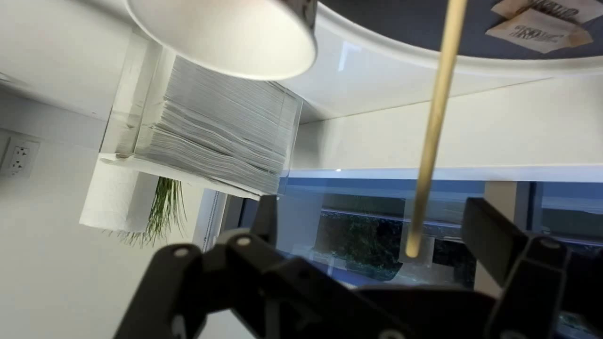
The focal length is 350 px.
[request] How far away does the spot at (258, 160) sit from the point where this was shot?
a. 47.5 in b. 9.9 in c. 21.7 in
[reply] c
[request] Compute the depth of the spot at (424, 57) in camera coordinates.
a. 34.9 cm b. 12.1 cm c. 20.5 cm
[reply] a
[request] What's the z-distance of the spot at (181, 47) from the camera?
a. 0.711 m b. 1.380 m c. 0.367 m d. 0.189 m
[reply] d
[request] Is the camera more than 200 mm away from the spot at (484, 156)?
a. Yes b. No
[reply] a
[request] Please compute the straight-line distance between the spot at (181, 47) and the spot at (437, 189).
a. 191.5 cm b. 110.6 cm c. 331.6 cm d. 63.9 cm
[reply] d
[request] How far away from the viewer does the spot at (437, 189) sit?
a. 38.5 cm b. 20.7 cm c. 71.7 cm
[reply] c
